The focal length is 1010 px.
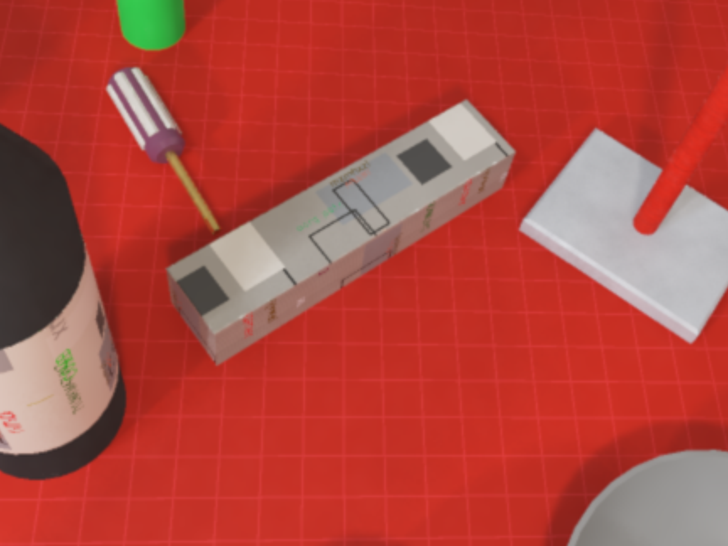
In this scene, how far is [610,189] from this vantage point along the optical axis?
607 millimetres

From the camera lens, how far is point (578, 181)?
23.94 inches

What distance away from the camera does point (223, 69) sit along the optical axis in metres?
0.64

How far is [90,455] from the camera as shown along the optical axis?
51.2 cm

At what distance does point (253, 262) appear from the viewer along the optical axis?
0.53 meters

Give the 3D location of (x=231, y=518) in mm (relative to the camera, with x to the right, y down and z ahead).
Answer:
(-64, 119, 512)

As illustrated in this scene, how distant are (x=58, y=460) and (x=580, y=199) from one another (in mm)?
322

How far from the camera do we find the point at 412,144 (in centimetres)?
57.8

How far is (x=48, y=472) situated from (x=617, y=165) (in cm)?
36.5

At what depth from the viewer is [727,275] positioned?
58.5 centimetres

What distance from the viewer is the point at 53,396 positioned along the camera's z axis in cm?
43.6

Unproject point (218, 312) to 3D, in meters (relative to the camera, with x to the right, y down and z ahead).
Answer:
(-0.073, 0.019, 0.518)
